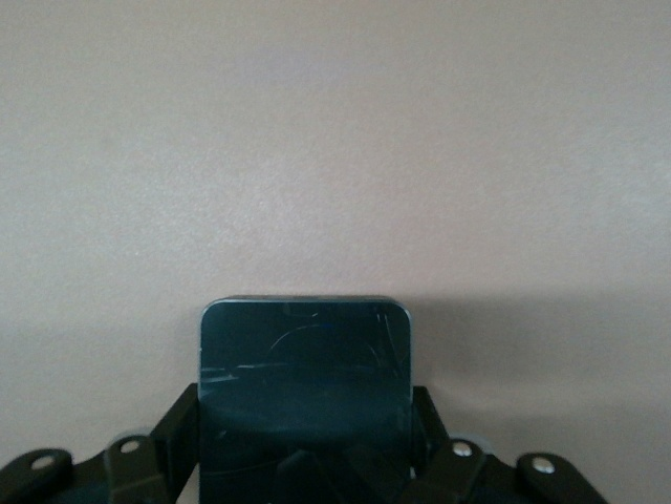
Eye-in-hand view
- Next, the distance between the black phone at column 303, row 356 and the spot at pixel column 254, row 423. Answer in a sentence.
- Measured point to point, the black phone at column 303, row 356 and the spot at pixel column 254, row 423 are 2.8 centimeters apart.
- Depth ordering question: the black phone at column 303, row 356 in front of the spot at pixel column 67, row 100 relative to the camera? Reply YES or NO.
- YES
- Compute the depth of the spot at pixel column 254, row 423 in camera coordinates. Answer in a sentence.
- The spot at pixel column 254, row 423 appears at a camera distance of 13.7 centimeters.
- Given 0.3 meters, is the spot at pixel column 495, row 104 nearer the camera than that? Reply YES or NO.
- YES
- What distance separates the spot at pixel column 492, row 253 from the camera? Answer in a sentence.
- From the viewpoint of this photo, the spot at pixel column 492, row 253 is 15.4 centimeters away.
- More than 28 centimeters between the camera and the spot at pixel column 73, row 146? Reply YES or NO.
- NO
